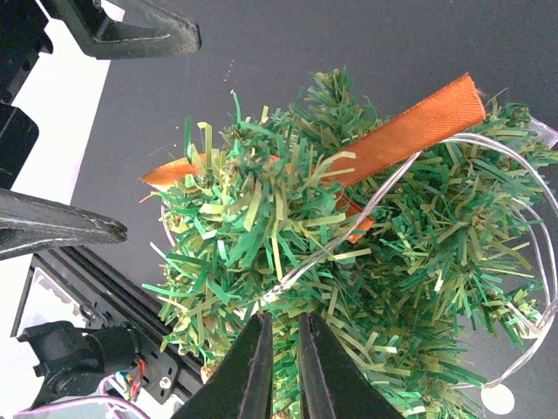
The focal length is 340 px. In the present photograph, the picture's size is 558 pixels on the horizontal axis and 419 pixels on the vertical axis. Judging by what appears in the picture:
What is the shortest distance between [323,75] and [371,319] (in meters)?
0.17

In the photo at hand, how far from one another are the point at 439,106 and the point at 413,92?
272mm

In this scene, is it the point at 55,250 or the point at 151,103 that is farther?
the point at 55,250

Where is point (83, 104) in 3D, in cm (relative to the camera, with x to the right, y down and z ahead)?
(-35.1, -19.4, 61.6)

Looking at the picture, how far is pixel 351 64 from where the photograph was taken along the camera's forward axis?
1.213 feet

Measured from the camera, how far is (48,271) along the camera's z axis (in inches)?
24.67

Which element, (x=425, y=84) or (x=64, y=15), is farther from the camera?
(x=425, y=84)

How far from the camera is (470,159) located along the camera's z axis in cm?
13.1

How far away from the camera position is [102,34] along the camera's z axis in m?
0.17

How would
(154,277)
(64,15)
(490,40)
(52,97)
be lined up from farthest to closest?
(52,97)
(154,277)
(490,40)
(64,15)

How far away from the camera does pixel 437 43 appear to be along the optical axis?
0.33 m

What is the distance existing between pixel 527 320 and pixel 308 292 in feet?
0.35

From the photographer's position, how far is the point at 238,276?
0.10 m

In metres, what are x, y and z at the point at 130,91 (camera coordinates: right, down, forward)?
(-0.234, -0.193, 0.547)

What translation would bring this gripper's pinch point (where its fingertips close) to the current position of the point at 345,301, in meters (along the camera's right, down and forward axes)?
(0.024, 0.002, 0.035)

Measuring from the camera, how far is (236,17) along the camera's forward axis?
45.0 cm

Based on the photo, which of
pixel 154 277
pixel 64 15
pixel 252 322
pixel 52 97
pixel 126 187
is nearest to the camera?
pixel 252 322

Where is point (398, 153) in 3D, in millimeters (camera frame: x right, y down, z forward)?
(40, -19, 112)

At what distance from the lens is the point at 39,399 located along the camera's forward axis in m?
0.37

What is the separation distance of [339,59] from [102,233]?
0.34 meters

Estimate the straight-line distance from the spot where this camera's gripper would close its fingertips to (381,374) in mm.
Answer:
42

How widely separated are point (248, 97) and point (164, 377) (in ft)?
1.29

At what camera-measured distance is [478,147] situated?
5.20 inches

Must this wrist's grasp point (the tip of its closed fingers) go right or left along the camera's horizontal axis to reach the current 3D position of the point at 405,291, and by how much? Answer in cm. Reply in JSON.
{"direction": "right", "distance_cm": 5.1}

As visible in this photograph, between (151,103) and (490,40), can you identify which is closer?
(490,40)

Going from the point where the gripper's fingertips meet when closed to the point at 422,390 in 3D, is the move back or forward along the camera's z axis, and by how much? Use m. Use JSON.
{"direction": "forward", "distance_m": 0.025}

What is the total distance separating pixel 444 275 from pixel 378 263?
35mm
